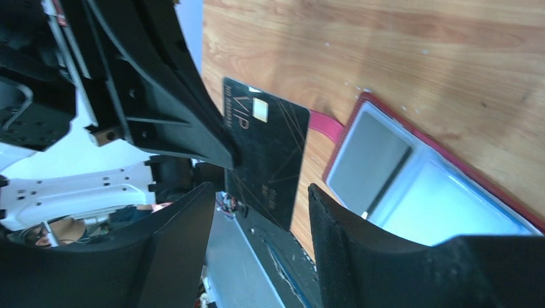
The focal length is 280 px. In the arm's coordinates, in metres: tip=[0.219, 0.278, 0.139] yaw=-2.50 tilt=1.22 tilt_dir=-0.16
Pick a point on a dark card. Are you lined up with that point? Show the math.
Dark card: at (265, 121)
Where the gripper would land if lowered straight down: (273, 186)
Error right in the image: about 0.009 m, after correcting for the viewing angle (in raw pixels, the point is left of the landing spot)
Error up in the image: about 0.036 m
Image right, in the arm's axes = (cos(yaw), sin(yaw)) = (cos(-2.50), sin(-2.50)) = (-0.801, -0.598)
Image up, in the arm's axes = (-sin(yaw), cos(yaw)) = (0.598, -0.801)
Move = error right * image right + error up * image up = 0.009 * (-0.801, -0.598) + 0.036 * (0.598, -0.801) = (0.014, -0.034) m
Target = tip + move = (0.219, 0.278) + (0.014, -0.034) = (0.233, 0.244) m
Length of the move = sqrt(0.014^2 + (-0.034)^2) = 0.037 m
Lined up (within 0.02 m)? 0.037 >= 0.02, so no
